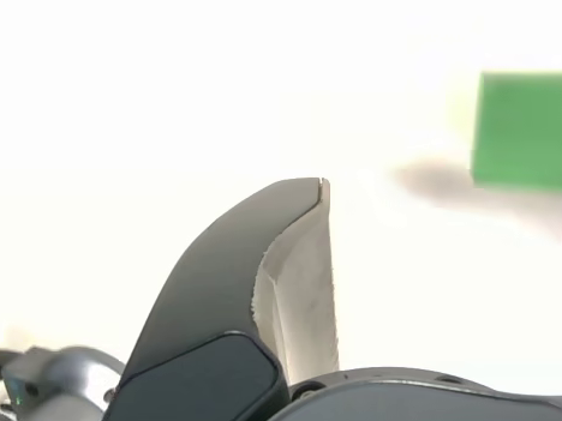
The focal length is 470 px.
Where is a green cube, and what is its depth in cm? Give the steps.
Location: (537, 131)
Endpoints: (533, 189), (543, 72)
Size in pixels = √((543 - 533)² + (189 - 72)²) = 117 px
Actual size ≈ 5.2 cm
Distance from the camera = focal length · actual size / size in pixels = 470 · 5.2 / 117 = 20.9 cm
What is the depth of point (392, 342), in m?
0.27
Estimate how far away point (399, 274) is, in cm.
25.6
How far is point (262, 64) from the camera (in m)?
0.23
